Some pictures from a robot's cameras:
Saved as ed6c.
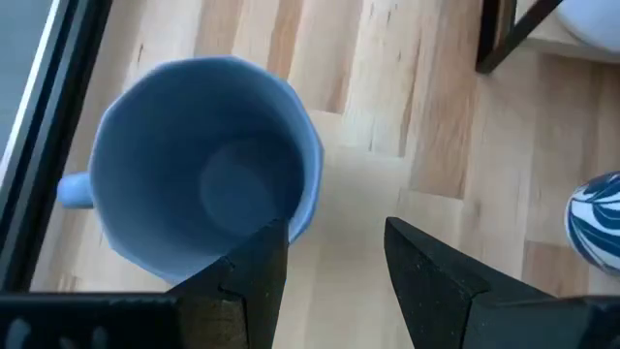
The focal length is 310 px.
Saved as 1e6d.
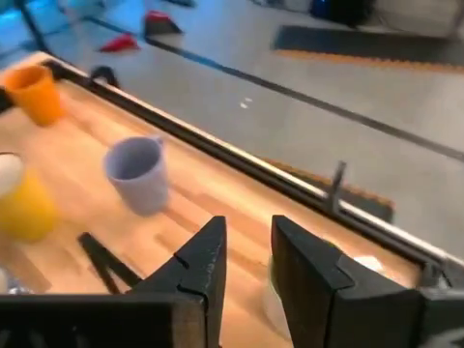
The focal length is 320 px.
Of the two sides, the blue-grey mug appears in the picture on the left.
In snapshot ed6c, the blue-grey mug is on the left.
